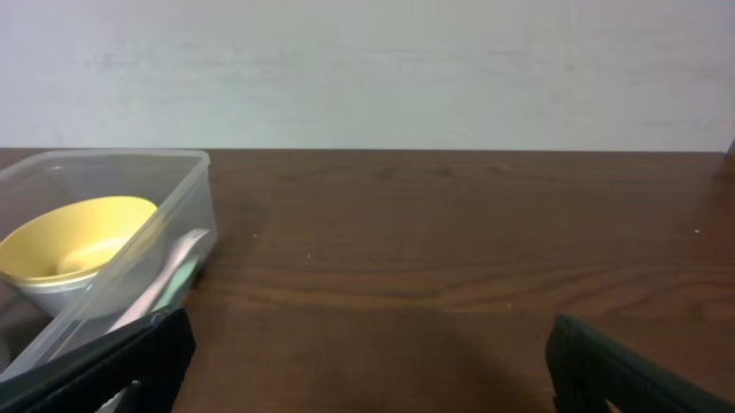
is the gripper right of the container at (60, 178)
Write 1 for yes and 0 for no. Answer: 1
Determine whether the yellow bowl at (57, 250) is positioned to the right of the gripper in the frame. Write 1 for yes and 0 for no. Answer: 0
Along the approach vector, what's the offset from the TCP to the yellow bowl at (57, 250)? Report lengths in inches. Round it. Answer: 8
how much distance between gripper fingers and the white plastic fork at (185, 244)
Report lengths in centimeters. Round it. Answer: 28
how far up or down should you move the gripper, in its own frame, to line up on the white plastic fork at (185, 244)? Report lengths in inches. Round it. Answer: 4 down
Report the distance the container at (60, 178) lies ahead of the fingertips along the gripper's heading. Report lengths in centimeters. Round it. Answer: 27
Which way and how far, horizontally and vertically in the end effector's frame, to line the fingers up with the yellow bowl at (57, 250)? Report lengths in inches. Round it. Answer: 11 left, then 4 down
